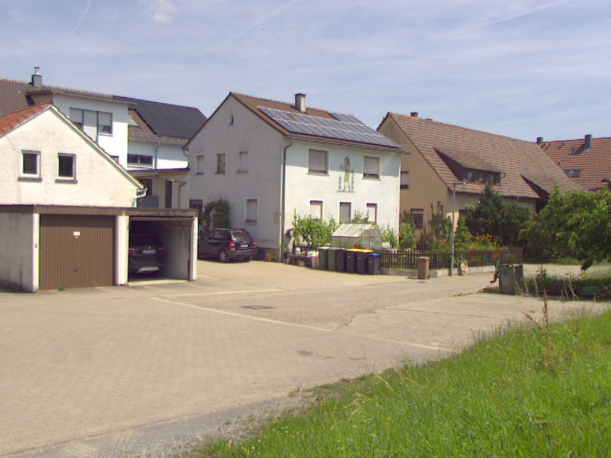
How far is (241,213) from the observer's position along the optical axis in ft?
115

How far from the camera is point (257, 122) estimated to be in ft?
112

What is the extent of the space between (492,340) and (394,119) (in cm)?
3902

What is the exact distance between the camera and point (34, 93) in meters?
36.7

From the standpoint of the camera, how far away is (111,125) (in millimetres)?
38157

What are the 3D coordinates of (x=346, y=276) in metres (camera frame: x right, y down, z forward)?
(1.72, 1.99, 26.69)

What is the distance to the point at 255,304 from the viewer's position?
54.7ft

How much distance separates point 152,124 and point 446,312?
32.0 meters

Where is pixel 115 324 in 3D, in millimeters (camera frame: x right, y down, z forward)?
(-3869, 1860, 12211)

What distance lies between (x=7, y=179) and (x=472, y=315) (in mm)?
17440

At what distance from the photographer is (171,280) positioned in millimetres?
21236

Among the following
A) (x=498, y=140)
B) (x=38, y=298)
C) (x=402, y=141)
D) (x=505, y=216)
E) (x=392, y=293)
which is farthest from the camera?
(x=498, y=140)

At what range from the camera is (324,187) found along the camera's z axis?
35212 millimetres

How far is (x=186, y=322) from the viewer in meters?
12.8

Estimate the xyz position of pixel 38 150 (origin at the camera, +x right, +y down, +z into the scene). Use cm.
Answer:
(-1050, -298, 2330)

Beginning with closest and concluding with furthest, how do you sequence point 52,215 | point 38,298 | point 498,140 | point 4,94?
point 38,298 < point 52,215 < point 4,94 < point 498,140

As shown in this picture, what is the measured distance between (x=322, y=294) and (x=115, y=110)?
24421mm

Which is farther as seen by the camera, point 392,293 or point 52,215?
point 392,293

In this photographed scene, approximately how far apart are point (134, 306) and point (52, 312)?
2053 mm

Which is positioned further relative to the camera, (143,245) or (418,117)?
(418,117)

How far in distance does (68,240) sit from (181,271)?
16.1 feet

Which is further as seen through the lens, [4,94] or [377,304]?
[4,94]

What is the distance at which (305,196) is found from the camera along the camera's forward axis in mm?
34127
